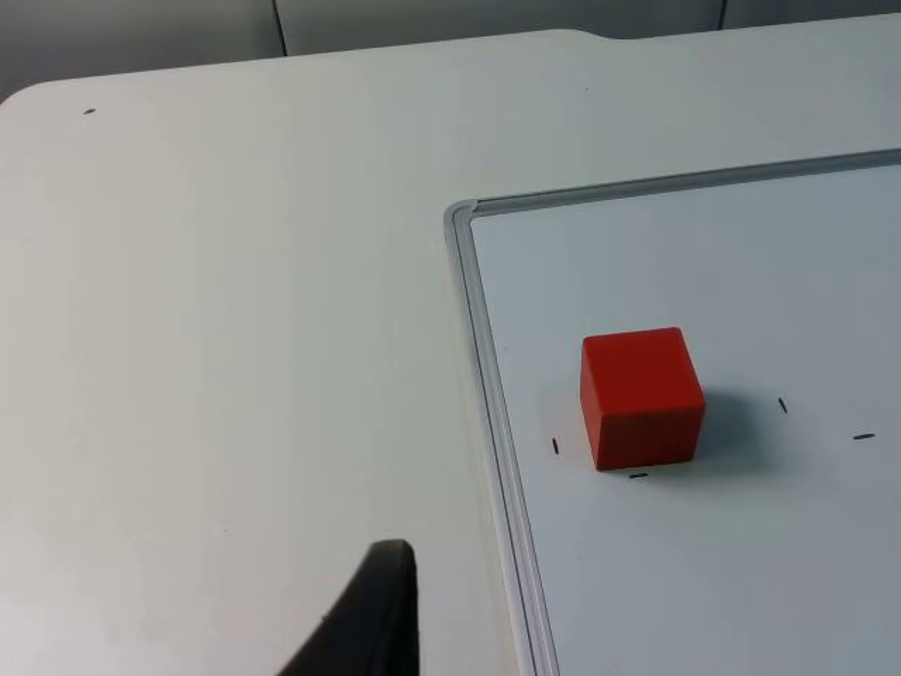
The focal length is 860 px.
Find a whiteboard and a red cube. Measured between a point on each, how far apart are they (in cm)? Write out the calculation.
Whiteboard: at (746, 559), depth ≈ 40.7 cm
Red cube: at (639, 390), depth ≈ 40.9 cm
Difference across the image ≈ 9.3 cm
Depth difference = 40.9 - 40.7 = 0.2 cm
Straight-line distance = √(difference across the image² + depth difference²) = √(9.3² + 0.2²) = 9.3 cm
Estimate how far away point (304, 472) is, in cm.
45.9
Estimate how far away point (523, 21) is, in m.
0.79
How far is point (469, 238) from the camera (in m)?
0.57
